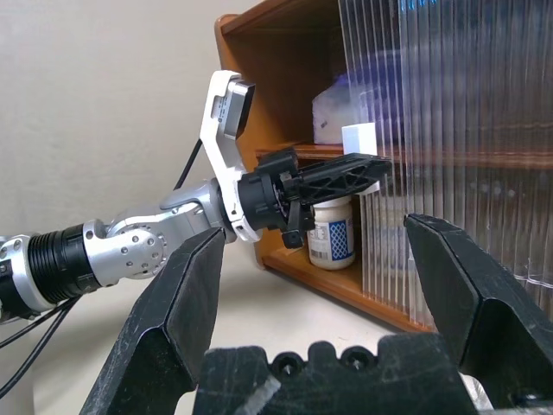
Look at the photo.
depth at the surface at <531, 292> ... 20.1 cm
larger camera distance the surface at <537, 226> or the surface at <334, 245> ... the surface at <334, 245>
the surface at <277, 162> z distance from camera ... 25.4 cm
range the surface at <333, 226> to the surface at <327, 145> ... 9.5 cm
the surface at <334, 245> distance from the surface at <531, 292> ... 19.6 cm
